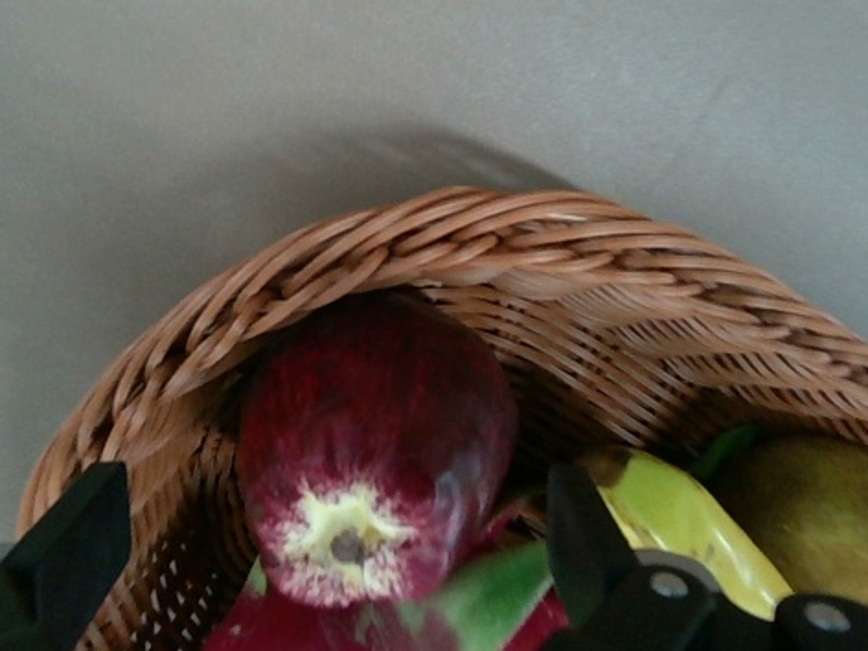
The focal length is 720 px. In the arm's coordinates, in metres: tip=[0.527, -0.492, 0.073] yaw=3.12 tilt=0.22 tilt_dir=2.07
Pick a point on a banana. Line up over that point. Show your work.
Banana: at (690, 525)
Going straight down, the gripper lands at: (338, 505)
Error right in the picture ≈ 0.094 m
Error up in the picture ≈ -0.023 m
Picture right, in the arm's axes = (cos(yaw), sin(yaw)) = (cos(3.12), sin(3.12)) = (-1.000, 0.022)
Picture up, in the arm's axes = (-sin(yaw), cos(yaw)) = (-0.022, -1.000)
Move = error right · picture right + error up · picture up = 0.094 · (-1.000, 0.022) + (-0.023) · (-0.022, -1.000) = (-0.093, 0.025) m
New position = tip + move = (0.527, -0.492) + (-0.093, 0.025) = (0.434, -0.467) m
Distance to move = √((-0.093)² + 0.025²) = 0.096 m
Lined up before moving (within 0.02 m)? 0.096 ≥ 0.02, so no
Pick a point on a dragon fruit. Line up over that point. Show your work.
Dragon fruit: at (403, 629)
Going straight down, the gripper lands at: (338, 505)
Error right in the picture ≈ 0.015 m
Error up in the picture ≈ -0.034 m
Picture right, in the arm's axes = (cos(yaw), sin(yaw)) = (cos(3.12), sin(3.12)) = (-1.000, 0.022)
Picture up, in the arm's axes = (-sin(yaw), cos(yaw)) = (-0.022, -1.000)
Move = error right · picture right + error up · picture up = 0.015 · (-1.000, 0.022) + (-0.034) · (-0.022, -1.000) = (-0.014, 0.034) m
New position = tip + move = (0.527, -0.492) + (-0.014, 0.034) = (0.513, -0.458) m
Distance to move = √((-0.014)² + 0.034²) = 0.037 m
Lined up before moving (within 0.02 m)? 0.037 ≥ 0.02, so no
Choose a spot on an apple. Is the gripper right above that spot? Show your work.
Apple: at (374, 447)
Going straight down, the gripper lands at: (338, 505)
Error right in the picture ≈ 0.009 m
Error up in the picture ≈ 0.019 m
Picture right, in the arm's axes = (cos(yaw), sin(yaw)) = (cos(3.12), sin(3.12)) = (-1.000, 0.022)
Picture up, in the arm's axes = (-sin(yaw), cos(yaw)) = (-0.022, -1.000)
Move = error right · picture right + error up · picture up = 0.009 · (-1.000, 0.022) + 0.019 · (-0.022, -1.000) = (-0.009, -0.019) m
New position = tip + move = (0.527, -0.492) + (-0.009, -0.019) = (0.518, -0.511) m
Distance to move = √((-0.009)² + (-0.019)²) = 0.021 m
Lined up (within 0.02 m)? 0.021 ≥ 0.02, so no
